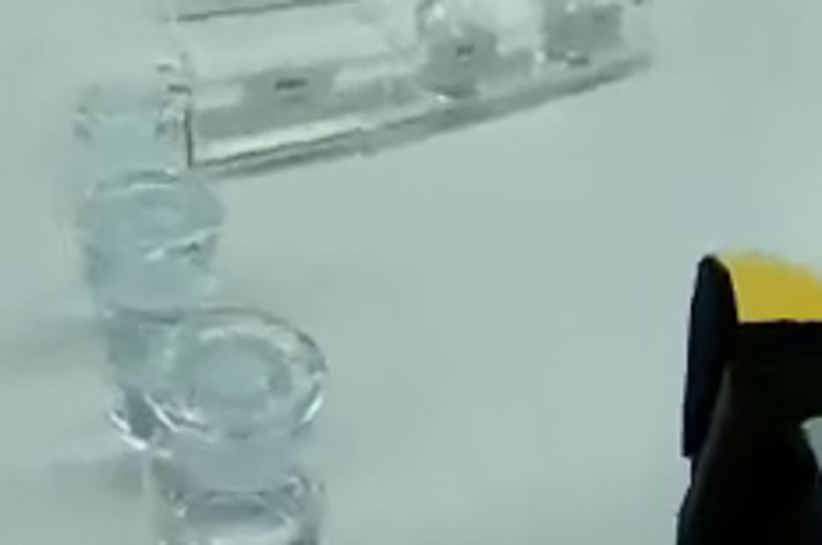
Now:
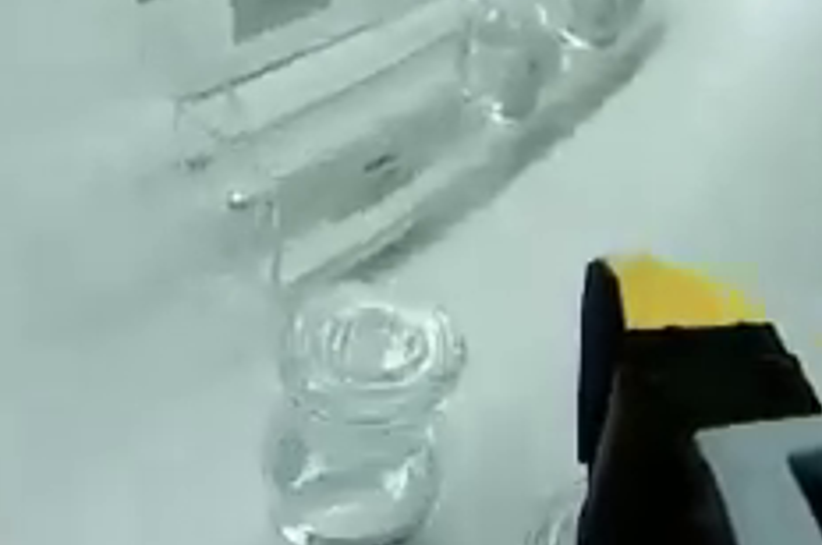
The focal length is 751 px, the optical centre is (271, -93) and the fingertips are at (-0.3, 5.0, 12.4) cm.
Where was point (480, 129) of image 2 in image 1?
[408, 100]
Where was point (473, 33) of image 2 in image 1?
[418, 24]
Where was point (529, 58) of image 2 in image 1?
[458, 45]
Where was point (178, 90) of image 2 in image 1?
[166, 20]
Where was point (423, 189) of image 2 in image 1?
[339, 128]
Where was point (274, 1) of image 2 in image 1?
out of view
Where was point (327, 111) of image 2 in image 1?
[276, 66]
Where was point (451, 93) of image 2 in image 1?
[391, 70]
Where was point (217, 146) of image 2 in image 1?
[185, 81]
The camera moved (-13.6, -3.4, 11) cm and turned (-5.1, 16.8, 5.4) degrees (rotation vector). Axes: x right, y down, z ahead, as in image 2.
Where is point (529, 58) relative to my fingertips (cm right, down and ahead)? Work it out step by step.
Same point in image 1: (458, 45)
Lens distortion: noticeable, but triangulation still works here
Corrected for the turn = (458, 45) rotated by (5.1, -16.8, -5.4) degrees = (242, -34)
Shift in x = 242 - 529 = -287 px
Pixels from centre = 242 - 271 = -29 px
Depth = (focal length * move right - pixels from centre * move ahead) / shift = (751 * (-13.6) - (-29) * 11) / (-287) = (-10213.6 - (-319)) / (-287) = -9894.6 / (-287) = 34.5 cm
Right of the camera: about 12.5 cm
Down from the camera: about 7.3 cm
Offset = (right, down, depth) - fingertips = (12.5, 7.3, 34.5) - (-0.3, 5.0, 12.4) = (12.8, 2.3, 22.1) cm
Between the fingers? no
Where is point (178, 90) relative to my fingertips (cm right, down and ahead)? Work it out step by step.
Same point in image 1: (166, 20)
Lens distortion: small
Corrected for the turn = (166, 20) rotated by (5.1, -16.8, -5.4) degrees = (-63, -20)
Shift in x = -63 - 178 = -241 px
Pixels from centre = -63 - 271 = -334 px
Depth = (focal length * move right - pixels from centre * move ahead) / shift = (751 * (-13.6) - (-334) * 11) / (-241) = (-10213.6 - (-3674)) / (-241) = -6539.6 / (-241) = 27.1 cm
Right of the camera: about -3.4 cm
Down from the camera: about 6.8 cm
Offset = (right, down, depth) - fingertips = (-3.4, 6.8, 27.1) - (-0.3, 5.0, 12.4) = (-3.1, 1.8, 14.7) cm
Between the fingers? no
